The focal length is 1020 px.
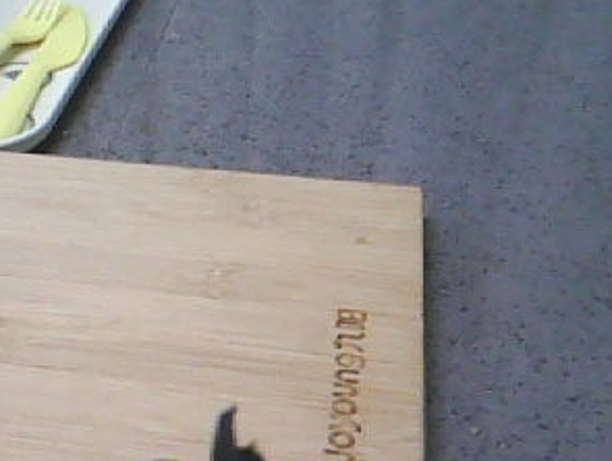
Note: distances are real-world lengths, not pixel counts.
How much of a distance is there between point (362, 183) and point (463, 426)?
0.121m

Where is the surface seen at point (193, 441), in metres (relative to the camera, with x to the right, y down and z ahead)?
(-0.032, 0.061, 0.294)

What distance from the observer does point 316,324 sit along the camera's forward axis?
1.122ft

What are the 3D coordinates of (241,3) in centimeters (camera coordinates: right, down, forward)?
(-3.9, -13.5, 61.2)

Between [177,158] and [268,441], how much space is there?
0.630ft

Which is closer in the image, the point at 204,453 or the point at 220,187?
the point at 204,453

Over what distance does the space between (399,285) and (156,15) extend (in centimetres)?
29.5

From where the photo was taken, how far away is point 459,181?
0.457m

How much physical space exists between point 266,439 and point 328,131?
220 mm

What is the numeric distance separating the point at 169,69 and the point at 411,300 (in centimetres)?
23.3

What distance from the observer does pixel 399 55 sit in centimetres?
56.2

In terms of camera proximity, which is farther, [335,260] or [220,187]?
[220,187]

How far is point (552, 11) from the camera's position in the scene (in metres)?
0.623

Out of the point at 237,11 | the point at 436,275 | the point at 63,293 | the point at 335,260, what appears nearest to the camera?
the point at 63,293

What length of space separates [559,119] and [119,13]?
24.1 cm

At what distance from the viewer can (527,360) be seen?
1.182 ft

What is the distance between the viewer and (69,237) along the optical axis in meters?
0.373

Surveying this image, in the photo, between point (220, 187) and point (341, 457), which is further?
point (220, 187)

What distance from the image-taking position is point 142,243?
1.226 feet

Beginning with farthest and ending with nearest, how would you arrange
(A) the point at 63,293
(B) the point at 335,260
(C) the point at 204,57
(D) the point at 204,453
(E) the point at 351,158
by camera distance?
(C) the point at 204,57, (E) the point at 351,158, (B) the point at 335,260, (A) the point at 63,293, (D) the point at 204,453

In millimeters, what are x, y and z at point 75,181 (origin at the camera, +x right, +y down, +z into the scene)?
(-93, -20, 406)

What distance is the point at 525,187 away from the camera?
455 millimetres

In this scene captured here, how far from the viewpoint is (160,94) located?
0.509m
